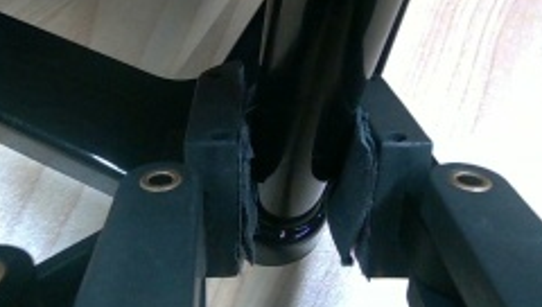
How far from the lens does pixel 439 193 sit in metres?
0.068

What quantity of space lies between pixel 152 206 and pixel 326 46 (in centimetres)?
3.1

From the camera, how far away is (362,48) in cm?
6.6

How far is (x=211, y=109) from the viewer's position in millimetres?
81

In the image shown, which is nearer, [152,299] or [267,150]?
[152,299]

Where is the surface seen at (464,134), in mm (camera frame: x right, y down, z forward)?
(53, -5, 137)

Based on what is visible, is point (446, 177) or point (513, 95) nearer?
point (446, 177)

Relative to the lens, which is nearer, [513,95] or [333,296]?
[333,296]

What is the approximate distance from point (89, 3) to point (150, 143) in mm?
69

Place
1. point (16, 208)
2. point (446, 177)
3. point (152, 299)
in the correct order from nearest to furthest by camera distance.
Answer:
point (152, 299) < point (446, 177) < point (16, 208)

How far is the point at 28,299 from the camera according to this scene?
5.6 centimetres

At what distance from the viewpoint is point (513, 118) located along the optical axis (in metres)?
0.142

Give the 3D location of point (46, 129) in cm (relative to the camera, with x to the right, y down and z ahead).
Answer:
(-4.9, -0.5, 10.5)

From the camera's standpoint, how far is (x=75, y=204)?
0.371 ft

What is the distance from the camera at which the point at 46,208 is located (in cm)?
11.4

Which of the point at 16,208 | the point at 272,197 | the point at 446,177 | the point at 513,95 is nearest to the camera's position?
the point at 446,177

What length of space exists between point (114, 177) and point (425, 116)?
0.086 metres

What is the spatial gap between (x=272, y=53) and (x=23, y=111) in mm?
66

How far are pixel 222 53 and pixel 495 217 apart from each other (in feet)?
0.324

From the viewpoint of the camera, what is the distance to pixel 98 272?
0.054 meters

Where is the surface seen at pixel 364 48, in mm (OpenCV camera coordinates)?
(13, -14, 66)

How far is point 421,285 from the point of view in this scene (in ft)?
0.242

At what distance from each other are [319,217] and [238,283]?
0.080 feet
